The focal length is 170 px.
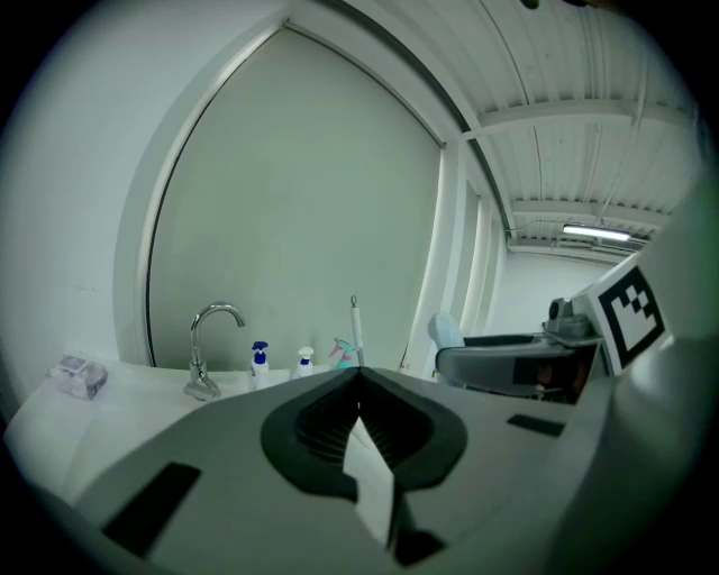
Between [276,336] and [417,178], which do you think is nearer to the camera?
[276,336]

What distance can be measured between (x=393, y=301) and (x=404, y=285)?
0.460 feet

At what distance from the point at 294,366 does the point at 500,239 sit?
321.1 centimetres

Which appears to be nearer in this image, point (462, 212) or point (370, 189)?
point (370, 189)

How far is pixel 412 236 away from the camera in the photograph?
108.1 centimetres

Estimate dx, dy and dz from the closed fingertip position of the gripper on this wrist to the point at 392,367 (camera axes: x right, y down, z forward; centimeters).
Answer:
(24.6, 56.3, 109.8)

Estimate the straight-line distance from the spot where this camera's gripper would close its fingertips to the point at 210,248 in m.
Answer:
0.644

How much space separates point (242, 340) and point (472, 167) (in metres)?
2.340

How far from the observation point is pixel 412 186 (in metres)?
1.012

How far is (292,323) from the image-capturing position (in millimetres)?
688

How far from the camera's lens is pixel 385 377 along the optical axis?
0.298 ft

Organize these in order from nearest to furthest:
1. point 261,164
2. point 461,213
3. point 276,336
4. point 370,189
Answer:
point 261,164
point 276,336
point 370,189
point 461,213

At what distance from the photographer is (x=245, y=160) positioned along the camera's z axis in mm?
458

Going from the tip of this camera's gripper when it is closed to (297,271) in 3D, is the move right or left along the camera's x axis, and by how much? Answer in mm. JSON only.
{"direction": "left", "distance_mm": 261}

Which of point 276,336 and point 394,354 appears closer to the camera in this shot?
point 276,336

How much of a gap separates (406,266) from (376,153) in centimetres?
70.6

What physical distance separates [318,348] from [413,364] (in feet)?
2.683

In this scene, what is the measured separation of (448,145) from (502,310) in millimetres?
3227

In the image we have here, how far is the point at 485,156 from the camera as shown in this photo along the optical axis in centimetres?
122.6

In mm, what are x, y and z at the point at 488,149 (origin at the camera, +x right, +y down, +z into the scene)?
(1251, -1337, 1134)

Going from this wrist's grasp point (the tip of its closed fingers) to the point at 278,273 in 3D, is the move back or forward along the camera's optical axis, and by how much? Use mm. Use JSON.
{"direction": "forward", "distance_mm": 509}

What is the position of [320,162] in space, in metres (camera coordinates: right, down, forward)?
(-0.167, -0.543, 0.629)

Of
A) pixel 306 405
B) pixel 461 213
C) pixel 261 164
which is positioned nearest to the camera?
pixel 306 405

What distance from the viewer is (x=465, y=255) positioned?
1619 millimetres

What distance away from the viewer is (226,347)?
1.746 ft

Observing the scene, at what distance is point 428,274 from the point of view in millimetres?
1236

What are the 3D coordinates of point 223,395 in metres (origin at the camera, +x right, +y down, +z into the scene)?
(-0.365, 0.293, 0.334)
